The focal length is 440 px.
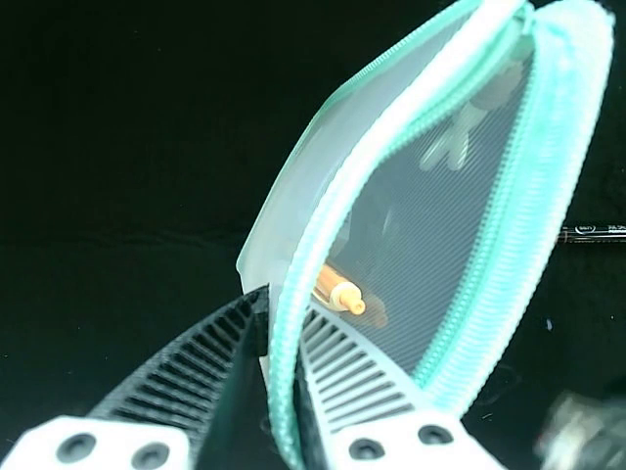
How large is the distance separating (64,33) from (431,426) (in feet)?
1.21

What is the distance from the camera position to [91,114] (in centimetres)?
31.8

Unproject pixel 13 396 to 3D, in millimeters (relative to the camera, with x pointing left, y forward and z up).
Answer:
(222, 327, -119)

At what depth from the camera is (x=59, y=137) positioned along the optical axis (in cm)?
32.3

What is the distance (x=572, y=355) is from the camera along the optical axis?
0.26 metres

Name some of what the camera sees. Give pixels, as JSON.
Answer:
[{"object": "tan-tipped pen", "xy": [342, 290]}, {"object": "teal mesh pouch", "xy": [430, 196]}]

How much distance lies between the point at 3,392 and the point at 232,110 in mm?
270

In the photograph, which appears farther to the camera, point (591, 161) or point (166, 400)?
point (591, 161)

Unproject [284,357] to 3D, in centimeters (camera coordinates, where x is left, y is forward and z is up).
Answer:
(0.7, 10.3, -2.8)

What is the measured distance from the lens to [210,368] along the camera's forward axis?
0.321 ft

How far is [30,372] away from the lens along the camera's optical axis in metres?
0.32

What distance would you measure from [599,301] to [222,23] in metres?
0.29

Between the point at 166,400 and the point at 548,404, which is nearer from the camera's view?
the point at 166,400

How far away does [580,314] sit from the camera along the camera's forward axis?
257mm

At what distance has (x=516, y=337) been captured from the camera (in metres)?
0.26

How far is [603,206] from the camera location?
256 mm

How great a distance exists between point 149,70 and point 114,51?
0.101ft
